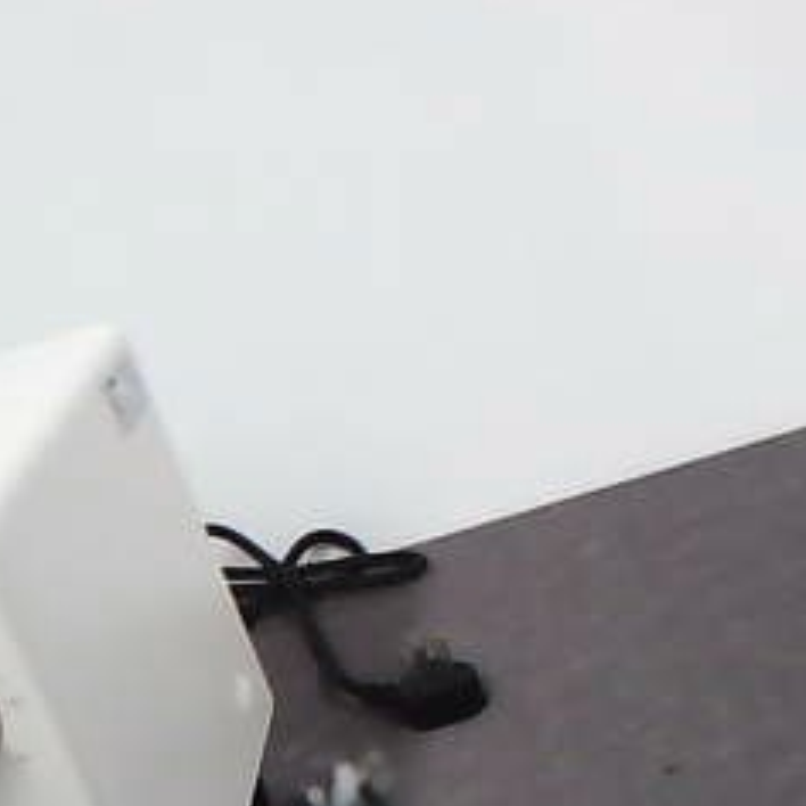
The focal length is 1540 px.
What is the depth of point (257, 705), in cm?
61.5
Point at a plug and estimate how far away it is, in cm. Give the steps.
Location: (442, 688)
Endpoints: (405, 723), (465, 662)
Size in the image = √((465 − 405)² + (723 − 662)²) = 86 px
True size ≈ 3.6 cm
Distance from the camera = focal length × true size / size in the image = 1540 × 3.6 / 86 = 64.5 cm
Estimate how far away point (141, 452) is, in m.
0.556
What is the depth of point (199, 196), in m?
0.773
